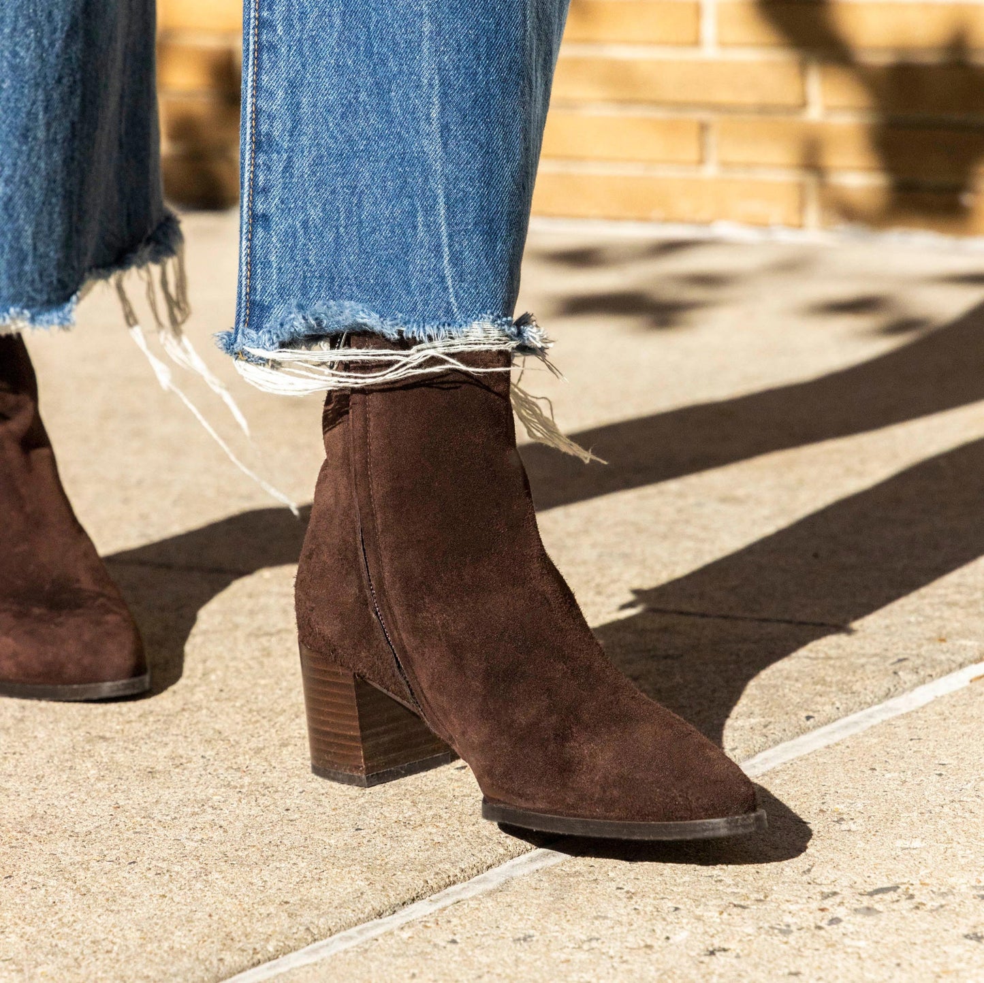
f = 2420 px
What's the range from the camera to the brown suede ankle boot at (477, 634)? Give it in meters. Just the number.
1.21
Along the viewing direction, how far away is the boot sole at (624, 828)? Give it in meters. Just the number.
1.18
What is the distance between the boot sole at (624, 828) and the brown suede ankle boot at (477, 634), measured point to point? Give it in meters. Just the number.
0.12
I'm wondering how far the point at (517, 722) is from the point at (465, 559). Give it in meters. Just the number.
0.09
